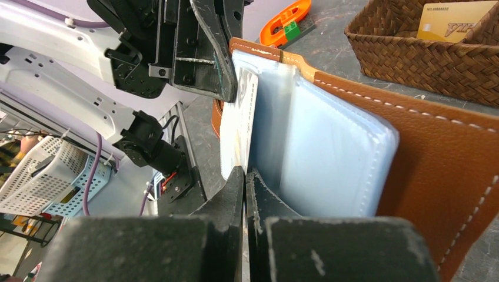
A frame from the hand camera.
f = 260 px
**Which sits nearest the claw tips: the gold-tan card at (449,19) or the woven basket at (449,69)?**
The woven basket

